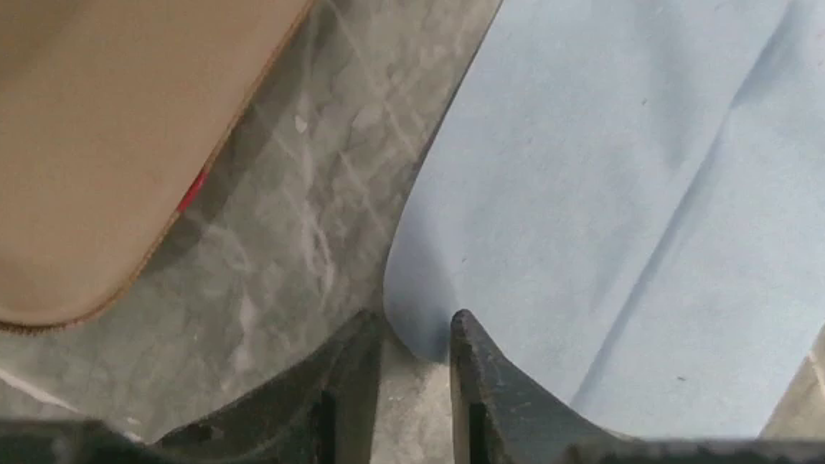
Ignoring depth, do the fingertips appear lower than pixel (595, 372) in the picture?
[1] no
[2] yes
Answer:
1
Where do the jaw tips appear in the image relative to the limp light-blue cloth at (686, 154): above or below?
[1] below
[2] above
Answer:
1
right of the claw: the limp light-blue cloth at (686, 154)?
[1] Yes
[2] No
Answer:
1
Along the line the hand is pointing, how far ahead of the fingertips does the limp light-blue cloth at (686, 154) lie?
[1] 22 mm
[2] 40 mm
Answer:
2
